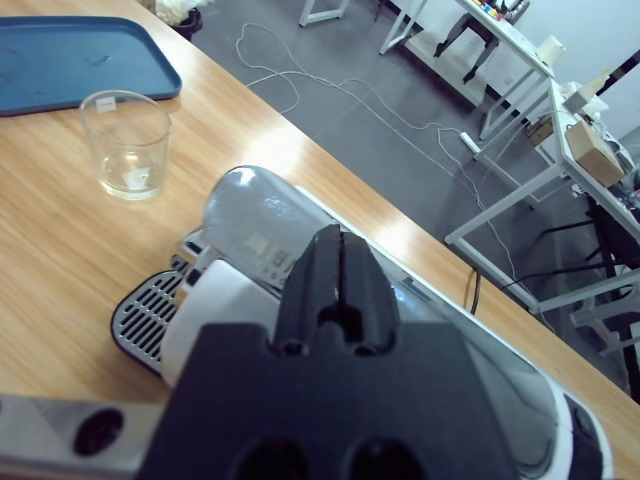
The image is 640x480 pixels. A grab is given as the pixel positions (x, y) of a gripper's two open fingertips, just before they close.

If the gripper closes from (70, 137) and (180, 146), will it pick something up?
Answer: Yes

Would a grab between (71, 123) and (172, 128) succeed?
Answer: Yes

